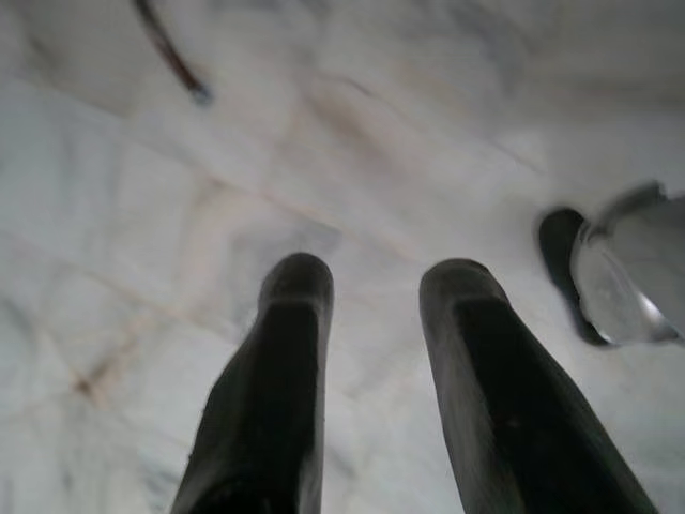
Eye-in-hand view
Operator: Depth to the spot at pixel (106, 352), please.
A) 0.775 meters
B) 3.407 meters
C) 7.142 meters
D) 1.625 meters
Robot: A
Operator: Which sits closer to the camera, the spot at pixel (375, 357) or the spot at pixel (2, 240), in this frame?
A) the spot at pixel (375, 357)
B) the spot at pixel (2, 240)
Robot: A
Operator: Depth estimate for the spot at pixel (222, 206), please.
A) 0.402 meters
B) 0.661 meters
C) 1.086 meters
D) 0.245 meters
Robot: B
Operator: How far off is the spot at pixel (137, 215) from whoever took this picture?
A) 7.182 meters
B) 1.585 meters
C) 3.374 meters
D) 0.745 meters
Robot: D
